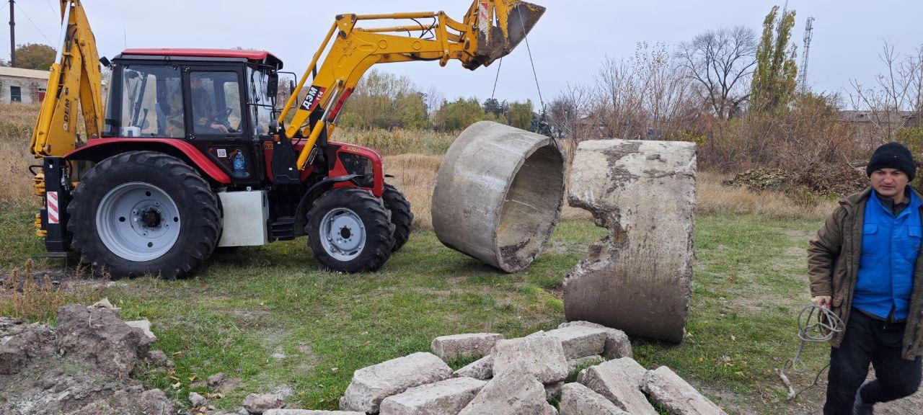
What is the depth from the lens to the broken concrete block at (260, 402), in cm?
384.2
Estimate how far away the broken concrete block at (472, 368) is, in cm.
407.8
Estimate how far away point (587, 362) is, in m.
4.484
